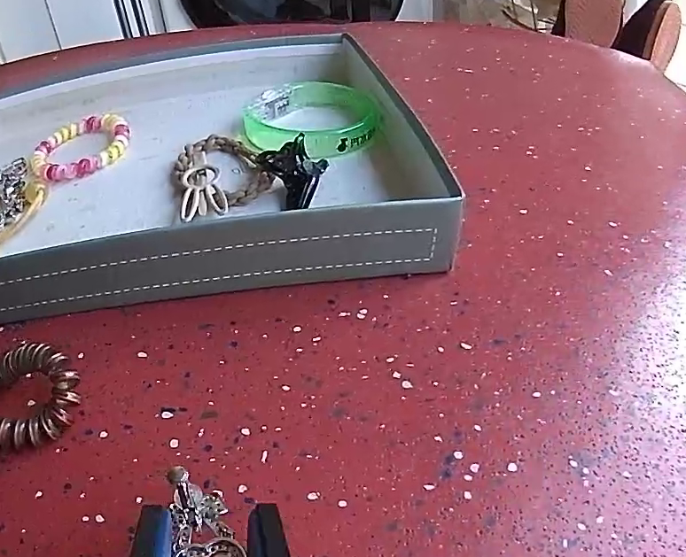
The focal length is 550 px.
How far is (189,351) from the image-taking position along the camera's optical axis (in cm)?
18.9

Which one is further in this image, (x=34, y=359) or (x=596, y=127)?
(x=596, y=127)

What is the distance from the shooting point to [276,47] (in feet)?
1.139

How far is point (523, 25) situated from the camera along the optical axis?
89.1cm

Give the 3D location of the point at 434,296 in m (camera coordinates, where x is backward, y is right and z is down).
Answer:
(-0.213, 0.036, 0.006)

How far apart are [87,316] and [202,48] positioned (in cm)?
22.1

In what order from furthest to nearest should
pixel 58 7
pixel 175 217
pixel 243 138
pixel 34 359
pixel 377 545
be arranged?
pixel 58 7 > pixel 243 138 > pixel 175 217 > pixel 34 359 > pixel 377 545

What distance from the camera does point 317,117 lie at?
31.6cm

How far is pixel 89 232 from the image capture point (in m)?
0.235

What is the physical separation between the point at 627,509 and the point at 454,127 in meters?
0.238

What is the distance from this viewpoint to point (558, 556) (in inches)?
5.45

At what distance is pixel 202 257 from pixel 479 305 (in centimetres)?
10.8

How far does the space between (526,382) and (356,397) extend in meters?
0.062

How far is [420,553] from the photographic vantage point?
5.46 inches

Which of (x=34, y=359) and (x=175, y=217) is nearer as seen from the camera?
(x=34, y=359)

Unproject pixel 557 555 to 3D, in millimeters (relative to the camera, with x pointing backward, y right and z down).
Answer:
(-139, 68, 76)

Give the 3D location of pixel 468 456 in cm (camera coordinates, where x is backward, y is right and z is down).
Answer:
(-16.2, 4.1, 5.3)

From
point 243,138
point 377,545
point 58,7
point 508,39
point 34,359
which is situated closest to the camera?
point 377,545

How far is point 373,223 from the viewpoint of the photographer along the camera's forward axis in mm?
199

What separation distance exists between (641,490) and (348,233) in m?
0.137

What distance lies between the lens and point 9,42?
85.8 cm

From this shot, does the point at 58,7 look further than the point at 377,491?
Yes

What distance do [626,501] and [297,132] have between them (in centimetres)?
21.7
